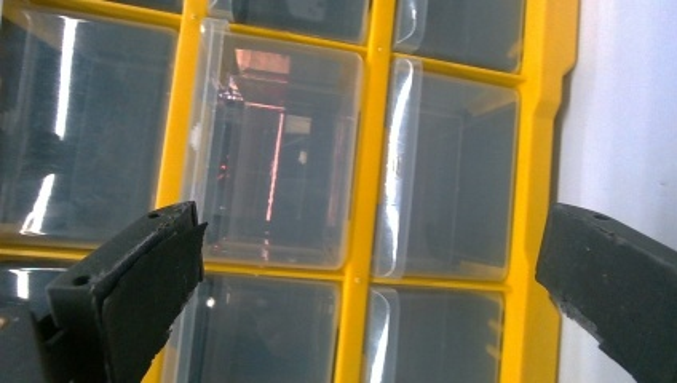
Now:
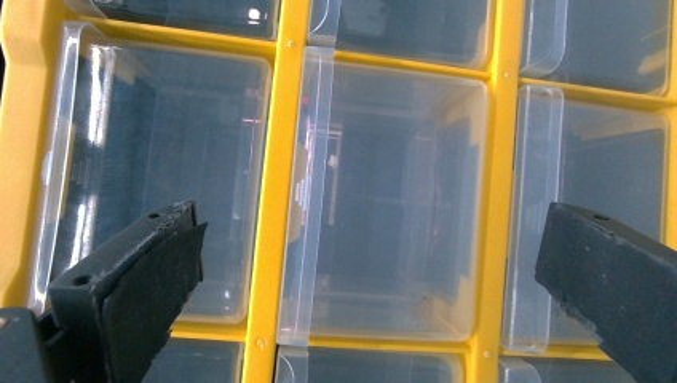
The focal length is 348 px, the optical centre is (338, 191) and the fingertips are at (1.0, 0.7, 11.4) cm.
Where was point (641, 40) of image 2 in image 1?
[502, 29]
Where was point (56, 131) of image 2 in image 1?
out of view
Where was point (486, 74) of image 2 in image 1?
[363, 48]
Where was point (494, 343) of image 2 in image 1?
[364, 272]
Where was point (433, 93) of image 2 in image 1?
[319, 64]
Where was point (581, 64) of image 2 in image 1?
[449, 44]
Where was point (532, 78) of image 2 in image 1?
[403, 53]
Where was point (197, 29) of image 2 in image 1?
[114, 1]
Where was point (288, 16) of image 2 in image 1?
out of view
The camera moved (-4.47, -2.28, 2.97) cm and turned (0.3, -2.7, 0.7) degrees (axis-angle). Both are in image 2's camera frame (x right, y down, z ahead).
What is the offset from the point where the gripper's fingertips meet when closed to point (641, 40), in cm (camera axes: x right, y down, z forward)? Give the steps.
In image 1: (502, 29)
Lens distortion: small
Without the rotation = (502, 29) rotated by (-0.3, 2.7, -0.7) degrees = (520, 25)
Shift in x = 520 - 641 = -121 px
Pixels from centre = 520 - 338 = 182 px
Depth = (focal length × move right - pixels from centre × move ahead) / shift = (348 × (-4.47) - 182 × 2.97) / (-121) = (-1555.56 - 540.54) / (-121) = -2096.1 / (-121) = 17.3 cm
Right of the camera ≈ 15.2 cm
Down from the camera ≈ -7.6 cm
Offset = (right, down, depth) - fingertips = (15.2, -7.6, 17.3) - (1.0, 0.7, 11.4) = (14.2, -8.3, 5.9) cm
Is that point where the fingertips would close? no
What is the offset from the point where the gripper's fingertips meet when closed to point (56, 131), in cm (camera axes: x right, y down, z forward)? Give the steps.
In image 1: out of view, so can't triangulate
Depth by eye ≈ 13.1 cm
Right of the camera = (x - centre x) × depth / focal length = (56 - 338) × 13.1 / 348 = -10.6 cm
Down from the camera = (y - centre y) × depth / focal length = (131 - 191) × 13.1 / 348 = -2.3 cm
Offset = (right, down, depth) - fingertips = (-10.6, -2.3, 13.1) - (1.0, 0.7, 11.4) = (-11.6, -3.0, 1.7) cm
Is that point where the fingertips would close? no
